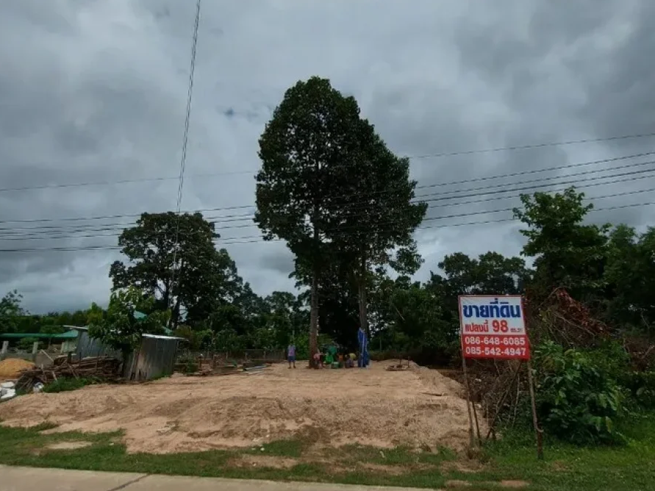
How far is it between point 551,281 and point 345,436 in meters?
19.9

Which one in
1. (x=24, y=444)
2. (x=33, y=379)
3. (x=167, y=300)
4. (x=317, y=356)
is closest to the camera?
(x=24, y=444)

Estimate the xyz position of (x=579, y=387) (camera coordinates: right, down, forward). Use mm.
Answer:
(5127, 2888, 10412)

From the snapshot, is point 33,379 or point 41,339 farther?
point 41,339

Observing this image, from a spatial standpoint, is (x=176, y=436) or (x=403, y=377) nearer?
(x=176, y=436)

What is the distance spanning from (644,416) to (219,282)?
155 feet

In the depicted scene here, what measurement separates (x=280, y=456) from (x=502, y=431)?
449cm

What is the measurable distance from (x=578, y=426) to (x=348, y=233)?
21955 mm

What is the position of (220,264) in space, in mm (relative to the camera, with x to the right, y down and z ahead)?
(-11941, 2162, 56814)

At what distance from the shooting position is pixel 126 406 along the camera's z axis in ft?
46.9

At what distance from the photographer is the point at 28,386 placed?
19.5m

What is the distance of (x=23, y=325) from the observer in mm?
48360

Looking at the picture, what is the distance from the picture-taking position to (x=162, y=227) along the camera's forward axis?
2094 inches

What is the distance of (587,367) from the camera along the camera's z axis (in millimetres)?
10582

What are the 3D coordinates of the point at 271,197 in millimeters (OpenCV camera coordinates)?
(-3492, -3017, 31590)

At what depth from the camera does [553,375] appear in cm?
1096

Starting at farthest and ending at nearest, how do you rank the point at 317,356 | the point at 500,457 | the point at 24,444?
1. the point at 317,356
2. the point at 24,444
3. the point at 500,457

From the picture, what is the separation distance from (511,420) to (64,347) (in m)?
34.3

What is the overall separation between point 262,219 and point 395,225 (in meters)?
8.35

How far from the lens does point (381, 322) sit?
50080mm

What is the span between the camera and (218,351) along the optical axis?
44.3 m

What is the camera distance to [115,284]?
51.6 m

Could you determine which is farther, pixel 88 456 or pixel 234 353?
pixel 234 353
